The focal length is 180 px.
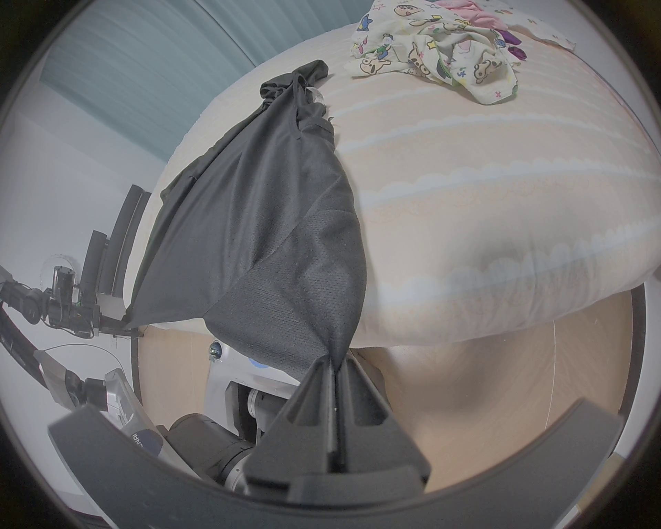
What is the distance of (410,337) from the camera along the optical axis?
0.12 m

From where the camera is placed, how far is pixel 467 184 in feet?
0.35

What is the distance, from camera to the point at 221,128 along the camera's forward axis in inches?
14.94

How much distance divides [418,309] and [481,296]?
4.4cm

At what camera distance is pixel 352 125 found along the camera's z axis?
6.76 inches

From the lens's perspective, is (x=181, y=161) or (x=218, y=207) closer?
(x=218, y=207)

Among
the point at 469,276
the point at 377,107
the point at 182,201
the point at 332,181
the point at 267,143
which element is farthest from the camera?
the point at 182,201

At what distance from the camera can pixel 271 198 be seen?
0.16 metres

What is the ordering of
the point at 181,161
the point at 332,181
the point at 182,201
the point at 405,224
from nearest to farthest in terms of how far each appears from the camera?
the point at 405,224 → the point at 332,181 → the point at 182,201 → the point at 181,161

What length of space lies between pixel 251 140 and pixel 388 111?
0.18m

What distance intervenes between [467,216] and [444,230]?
2.2 cm

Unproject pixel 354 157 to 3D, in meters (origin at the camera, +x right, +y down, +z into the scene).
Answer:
(0.024, -0.105, 0.157)

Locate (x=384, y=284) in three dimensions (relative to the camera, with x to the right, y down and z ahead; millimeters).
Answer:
(37, 13, 118)

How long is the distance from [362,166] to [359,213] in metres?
0.05

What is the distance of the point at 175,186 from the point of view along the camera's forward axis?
0.37m

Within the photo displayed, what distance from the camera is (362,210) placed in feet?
0.45

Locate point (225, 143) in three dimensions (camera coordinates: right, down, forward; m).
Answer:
(-0.216, -0.251, 0.293)

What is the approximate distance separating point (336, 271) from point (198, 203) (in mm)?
294

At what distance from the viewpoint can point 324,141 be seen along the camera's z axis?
0.540ft

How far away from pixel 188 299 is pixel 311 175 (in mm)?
221

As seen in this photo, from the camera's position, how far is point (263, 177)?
0.566ft

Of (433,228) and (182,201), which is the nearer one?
(433,228)

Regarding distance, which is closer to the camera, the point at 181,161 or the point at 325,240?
the point at 325,240
